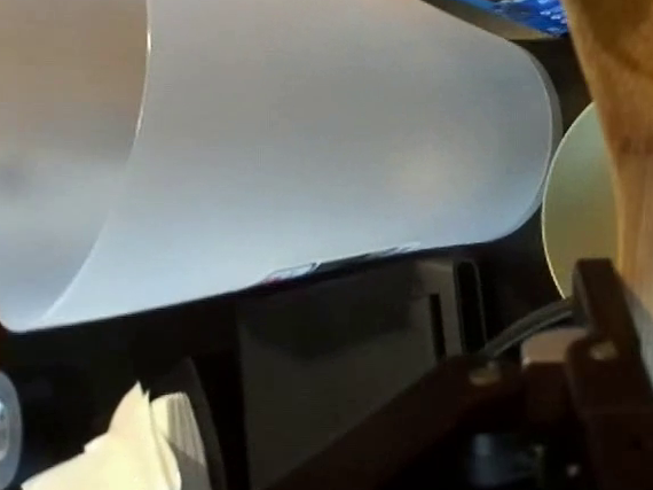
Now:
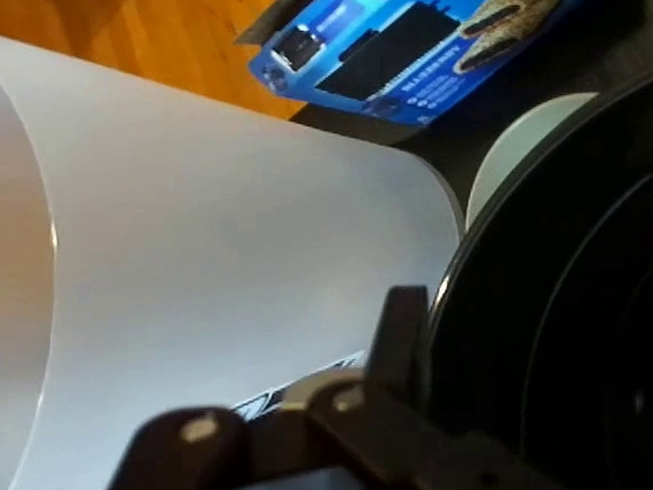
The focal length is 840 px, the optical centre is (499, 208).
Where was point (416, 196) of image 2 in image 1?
[520, 97]
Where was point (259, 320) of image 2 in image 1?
[320, 201]
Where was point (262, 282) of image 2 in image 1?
[333, 167]
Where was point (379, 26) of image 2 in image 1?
out of view
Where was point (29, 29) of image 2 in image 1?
out of view
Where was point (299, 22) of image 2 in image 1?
out of view
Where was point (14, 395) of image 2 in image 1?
[107, 180]
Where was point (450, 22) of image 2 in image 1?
out of view
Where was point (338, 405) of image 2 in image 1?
on the gripper
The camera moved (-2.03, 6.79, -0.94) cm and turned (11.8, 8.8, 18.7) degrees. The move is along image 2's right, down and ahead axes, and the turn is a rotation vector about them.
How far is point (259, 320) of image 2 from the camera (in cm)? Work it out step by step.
In image 1: (320, 201)
Lens distortion: small
Without the rotation = (320, 201) rotated by (-11.8, -8.8, -18.7) degrees = (212, 462)
Parallax in y = 462 - 320 = 142 px
Pixels from centre = 462 - 208 = 254 px
Depth = (focal length · move down - pixels from centre · move ahead) / parallax = (840 · 6.79 - 254 · (-0.94)) / 142 = (5703.6 - (-238.76)) / 142 = 5942.36 / 142 = 41.8 cm
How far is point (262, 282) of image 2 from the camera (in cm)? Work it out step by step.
In image 1: (333, 167)
Lens distortion: small
Without the rotation = (333, 167) rotated by (-11.8, -8.8, -18.7) degrees = (215, 422)
Parallax in y = 422 - 282 = 140 px
Pixels from centre = 422 - 208 = 214 px
Depth = (focal length · move down - pixels from centre · move ahead) / parallax = (840 · 6.79 - 214 · (-0.94)) / 140 = (5703.6 - (-201.16)) / 140 = 5904.76 / 140 = 42.2 cm
